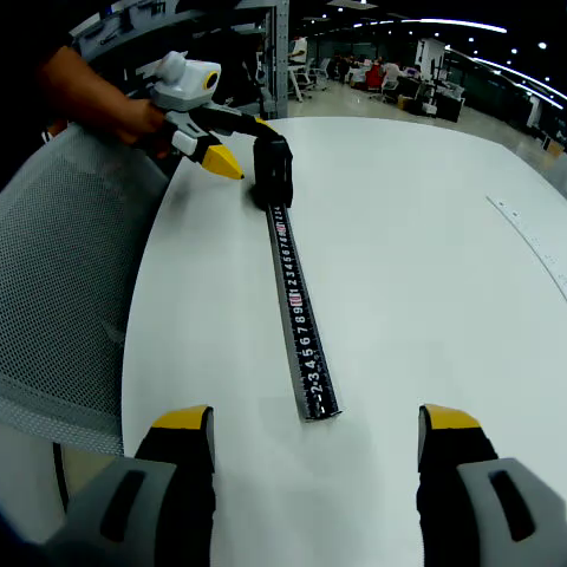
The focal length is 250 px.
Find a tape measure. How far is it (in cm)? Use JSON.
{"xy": [311, 380], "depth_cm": 17.3}
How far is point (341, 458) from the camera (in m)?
0.152
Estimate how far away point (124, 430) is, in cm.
14.4
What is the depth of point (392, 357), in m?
0.200
